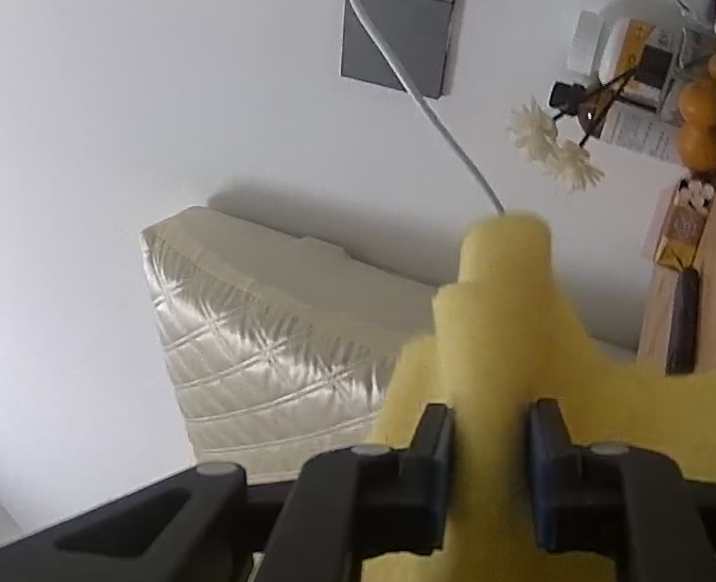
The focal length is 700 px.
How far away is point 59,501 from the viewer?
187.2cm

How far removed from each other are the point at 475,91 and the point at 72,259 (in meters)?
0.632

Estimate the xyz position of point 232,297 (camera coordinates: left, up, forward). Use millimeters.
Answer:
(113, -6, 626)

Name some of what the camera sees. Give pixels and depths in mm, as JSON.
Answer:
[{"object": "folded yellow cloth", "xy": [495, 306], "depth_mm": 150}]

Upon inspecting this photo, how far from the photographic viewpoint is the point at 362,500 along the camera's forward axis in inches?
3.49

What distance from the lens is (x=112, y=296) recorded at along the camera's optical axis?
91.1cm

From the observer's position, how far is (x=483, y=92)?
1.626ft

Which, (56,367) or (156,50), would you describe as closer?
(156,50)

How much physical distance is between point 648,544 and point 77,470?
1.687 m

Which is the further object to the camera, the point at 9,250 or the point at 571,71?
the point at 9,250

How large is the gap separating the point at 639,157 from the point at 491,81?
0.399 ft

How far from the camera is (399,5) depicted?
47.0cm

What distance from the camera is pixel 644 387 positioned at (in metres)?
0.147

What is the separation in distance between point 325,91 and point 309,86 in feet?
0.048

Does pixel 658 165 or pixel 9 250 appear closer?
pixel 658 165

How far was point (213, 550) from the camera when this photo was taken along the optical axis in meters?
0.077

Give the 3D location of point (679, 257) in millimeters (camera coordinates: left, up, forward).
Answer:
(-172, 17, 351)

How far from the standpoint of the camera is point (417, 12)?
1.537 ft
